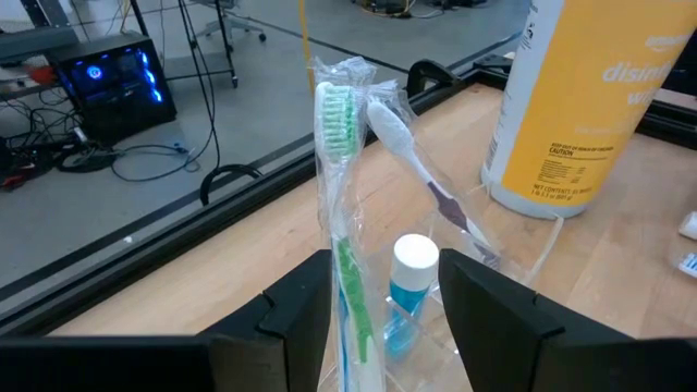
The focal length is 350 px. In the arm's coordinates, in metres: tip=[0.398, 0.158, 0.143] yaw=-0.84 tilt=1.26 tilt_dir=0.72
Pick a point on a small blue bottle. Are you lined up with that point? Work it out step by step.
Small blue bottle: pixel (415, 257)
Going straight down, the gripper lands at: (370, 372)
Error right in the image ≈ 0.023 m
Error up in the image ≈ 0.045 m
Image right, in the arm's axes = (cos(yaw), sin(yaw)) = (cos(-0.84), sin(-0.84)) = (0.667, -0.745)
Image up, in the arm's axes = (-sin(yaw), cos(yaw)) = (0.745, 0.667)
Move = error right × image right + error up × image up = 0.023 × (0.667, -0.745) + 0.045 × (0.745, 0.667) = (0.049, 0.013) m
Goal = tip + move = (0.398, 0.158) + (0.049, 0.013) = (0.447, 0.171) m
Distance to move = √(0.049² + 0.013²) = 0.051 m
Lined up (within 0.02 m)? 0.051 ≥ 0.02, so no
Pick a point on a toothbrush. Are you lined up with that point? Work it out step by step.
Toothbrush: pixel (338, 142)
Going straight down, the gripper lands at: (370, 372)
Error right in the image ≈ -0.016 m
Error up in the image ≈ 0.049 m
Image right, in the arm's axes = (cos(yaw), sin(yaw)) = (cos(-0.84), sin(-0.84)) = (0.667, -0.745)
Image up, in the arm's axes = (-sin(yaw), cos(yaw)) = (0.745, 0.667)
Move = error right × image right + error up × image up = -0.016 × (0.667, -0.745) + 0.049 × (0.745, 0.667) = (0.026, 0.045) m
Goal = tip + move = (0.398, 0.158) + (0.026, 0.045) = (0.424, 0.203) m
Distance to move = √(0.026² + 0.045²) = 0.052 m
Lined up (within 0.02 m)? 0.052 ≥ 0.02, so no
